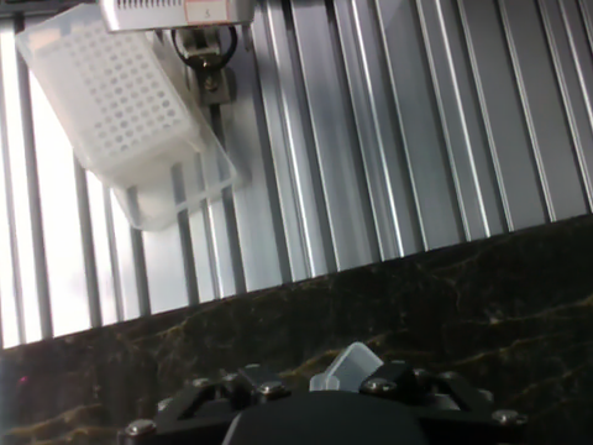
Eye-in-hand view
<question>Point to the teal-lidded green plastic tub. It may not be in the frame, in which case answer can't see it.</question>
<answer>can't see it</answer>
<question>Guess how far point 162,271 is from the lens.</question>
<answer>489 millimetres.</answer>
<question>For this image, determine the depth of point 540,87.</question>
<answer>505 millimetres.</answer>
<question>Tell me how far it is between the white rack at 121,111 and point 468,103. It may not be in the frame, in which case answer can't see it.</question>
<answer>301 millimetres.</answer>
